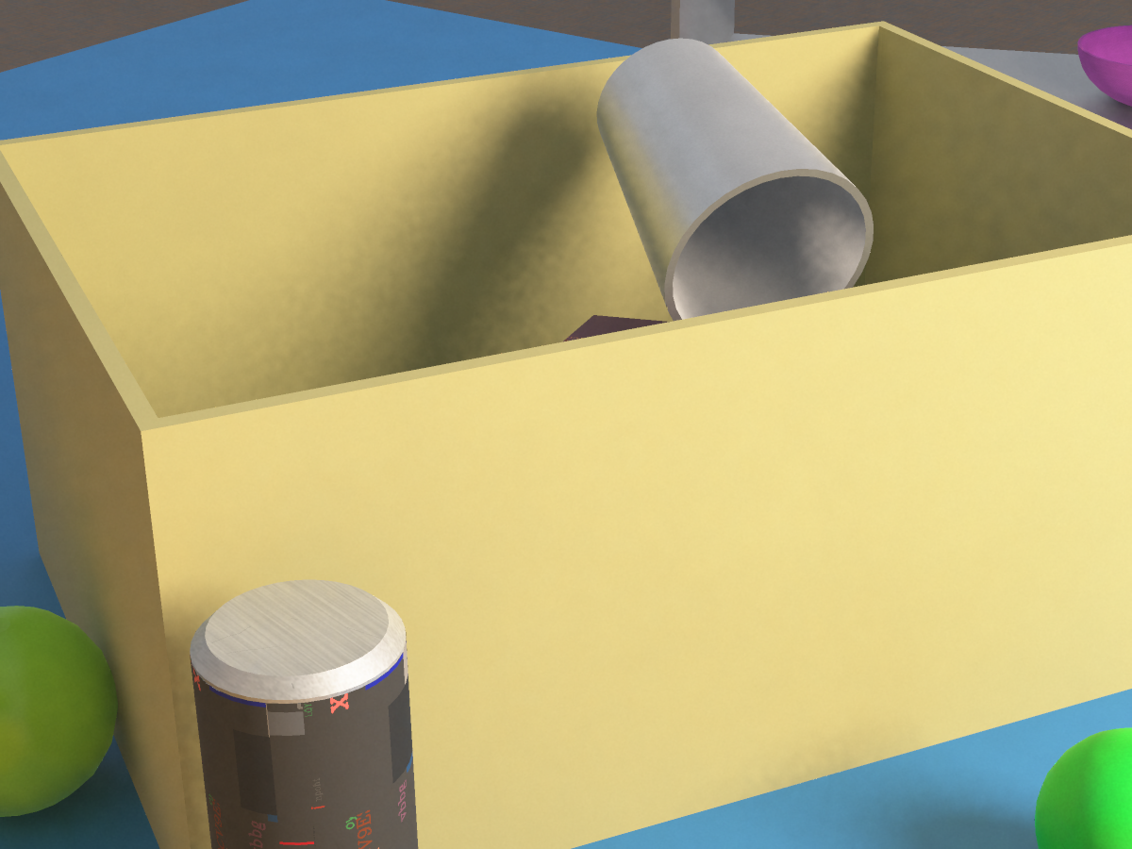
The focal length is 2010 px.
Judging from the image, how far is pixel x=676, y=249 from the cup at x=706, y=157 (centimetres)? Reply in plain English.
3.5 centimetres
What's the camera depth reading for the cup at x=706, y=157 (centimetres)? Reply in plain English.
69.1 centimetres.
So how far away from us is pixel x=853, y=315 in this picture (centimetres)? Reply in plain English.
Estimated at 59.0 centimetres.
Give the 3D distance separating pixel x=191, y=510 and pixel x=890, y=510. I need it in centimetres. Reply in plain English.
Estimated: 22.2 centimetres.
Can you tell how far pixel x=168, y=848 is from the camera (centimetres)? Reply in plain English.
It's about 61.4 centimetres away.
